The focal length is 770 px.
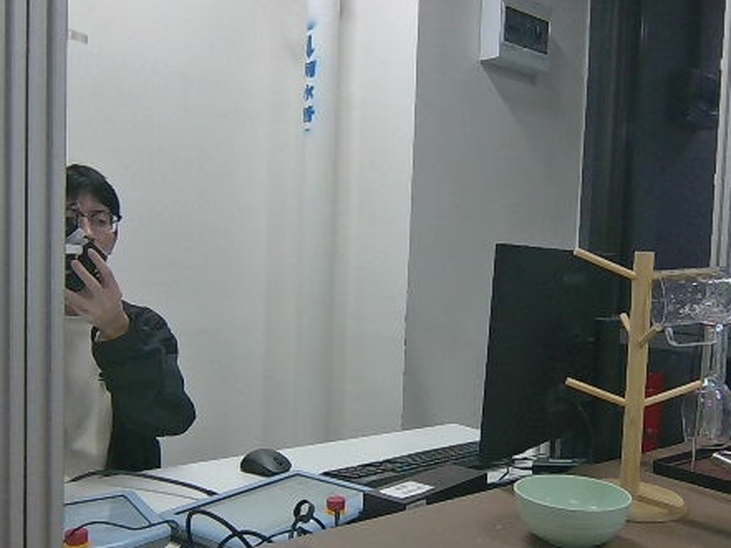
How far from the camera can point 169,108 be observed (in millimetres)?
2783

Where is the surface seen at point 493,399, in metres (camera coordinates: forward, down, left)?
(1.091, 0.181, -0.183)

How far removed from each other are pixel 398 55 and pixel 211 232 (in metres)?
0.930

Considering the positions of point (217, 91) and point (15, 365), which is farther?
point (217, 91)

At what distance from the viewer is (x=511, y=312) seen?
1.113 m

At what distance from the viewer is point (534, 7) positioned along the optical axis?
2874 millimetres

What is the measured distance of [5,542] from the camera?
655mm

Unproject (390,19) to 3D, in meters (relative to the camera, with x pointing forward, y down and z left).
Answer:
(2.713, -0.875, -0.088)

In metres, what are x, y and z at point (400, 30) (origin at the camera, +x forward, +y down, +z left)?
(2.677, -0.826, -0.121)

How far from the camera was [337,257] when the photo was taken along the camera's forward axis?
290.5 centimetres

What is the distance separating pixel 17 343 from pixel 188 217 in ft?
7.323

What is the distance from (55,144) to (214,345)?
2313 mm

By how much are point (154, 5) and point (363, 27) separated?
712mm

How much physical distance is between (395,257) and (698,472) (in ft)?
5.468

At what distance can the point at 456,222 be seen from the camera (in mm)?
2779

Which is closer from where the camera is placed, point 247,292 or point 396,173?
point 396,173

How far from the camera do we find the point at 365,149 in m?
2.803

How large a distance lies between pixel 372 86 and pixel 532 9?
0.675m

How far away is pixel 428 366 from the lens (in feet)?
8.913

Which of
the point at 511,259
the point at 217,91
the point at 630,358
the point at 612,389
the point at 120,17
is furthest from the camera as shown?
the point at 217,91

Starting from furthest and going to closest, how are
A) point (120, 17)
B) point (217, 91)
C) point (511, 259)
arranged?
point (217, 91)
point (120, 17)
point (511, 259)

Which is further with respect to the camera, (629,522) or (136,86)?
(136,86)

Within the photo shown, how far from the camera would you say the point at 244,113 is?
295.9 cm
